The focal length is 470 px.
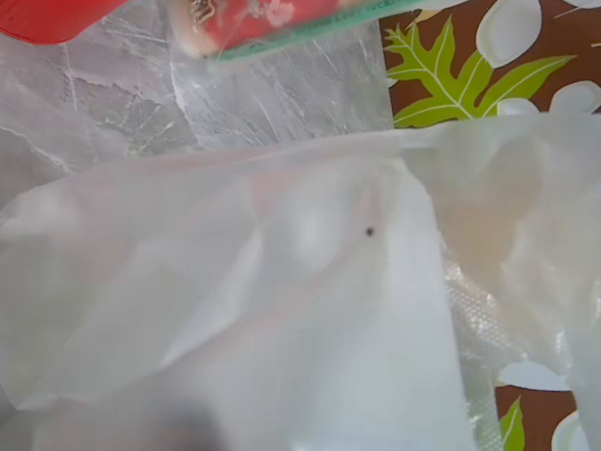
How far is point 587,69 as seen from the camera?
689 mm

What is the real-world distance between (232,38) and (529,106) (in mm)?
520

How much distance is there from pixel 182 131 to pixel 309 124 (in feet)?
0.674

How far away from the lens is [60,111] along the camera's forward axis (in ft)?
0.825

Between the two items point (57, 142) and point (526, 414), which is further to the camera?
point (526, 414)

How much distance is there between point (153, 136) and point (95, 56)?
6.6cm

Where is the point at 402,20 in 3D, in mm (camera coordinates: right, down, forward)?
(160, -317, 806)

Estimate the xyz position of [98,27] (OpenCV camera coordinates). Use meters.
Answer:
(-0.133, -0.123, 0.282)

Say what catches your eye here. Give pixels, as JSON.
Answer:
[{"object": "film", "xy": [241, 312]}]

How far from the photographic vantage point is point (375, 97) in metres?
0.698

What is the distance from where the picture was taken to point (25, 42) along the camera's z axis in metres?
0.234

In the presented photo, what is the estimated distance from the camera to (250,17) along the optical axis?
31.3 centimetres

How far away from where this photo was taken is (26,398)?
218 mm

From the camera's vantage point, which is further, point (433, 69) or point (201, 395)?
point (433, 69)

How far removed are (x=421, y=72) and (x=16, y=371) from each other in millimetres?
722

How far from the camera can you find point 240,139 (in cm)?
40.7

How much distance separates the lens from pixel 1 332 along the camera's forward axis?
8.36 inches

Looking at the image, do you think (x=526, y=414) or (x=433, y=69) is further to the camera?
(x=433, y=69)
